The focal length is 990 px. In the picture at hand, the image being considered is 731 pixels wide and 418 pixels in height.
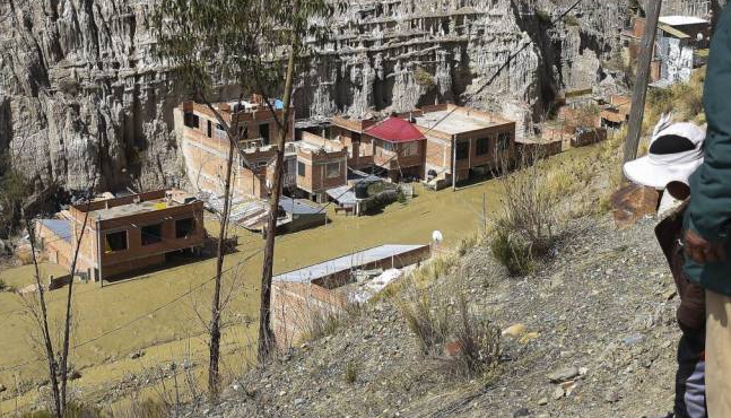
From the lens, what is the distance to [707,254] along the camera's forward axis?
328cm

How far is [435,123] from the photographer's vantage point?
3825 centimetres

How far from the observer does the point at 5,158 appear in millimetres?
33839

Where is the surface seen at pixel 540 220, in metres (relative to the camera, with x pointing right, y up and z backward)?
(1.56, -0.11, -8.89)

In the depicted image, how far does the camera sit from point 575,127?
42.0 metres

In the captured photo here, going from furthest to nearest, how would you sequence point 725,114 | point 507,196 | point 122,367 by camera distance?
point 122,367
point 507,196
point 725,114

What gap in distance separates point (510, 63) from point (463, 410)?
39742 mm

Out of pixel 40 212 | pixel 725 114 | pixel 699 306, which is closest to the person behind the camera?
pixel 725 114

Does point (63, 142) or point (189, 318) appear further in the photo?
point (63, 142)

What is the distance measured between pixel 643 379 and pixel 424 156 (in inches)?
1257

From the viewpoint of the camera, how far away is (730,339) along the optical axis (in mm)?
3408

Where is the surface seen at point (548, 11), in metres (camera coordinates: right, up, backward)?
(8.86, 9.55, -48.39)

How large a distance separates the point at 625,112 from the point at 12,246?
24.3 meters

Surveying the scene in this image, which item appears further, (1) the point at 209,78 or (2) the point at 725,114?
(1) the point at 209,78

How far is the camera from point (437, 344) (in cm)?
666

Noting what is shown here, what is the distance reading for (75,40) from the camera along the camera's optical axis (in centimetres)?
3707

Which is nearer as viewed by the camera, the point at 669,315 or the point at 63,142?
the point at 669,315

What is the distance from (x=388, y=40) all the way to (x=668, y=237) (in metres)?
38.1

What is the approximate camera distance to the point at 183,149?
37266 millimetres

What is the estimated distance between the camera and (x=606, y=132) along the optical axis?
40.8 meters

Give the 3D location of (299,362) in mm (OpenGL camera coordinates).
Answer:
(-549, -1281, -8259)

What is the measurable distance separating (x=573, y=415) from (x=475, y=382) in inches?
42.9

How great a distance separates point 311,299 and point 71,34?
87.5 ft
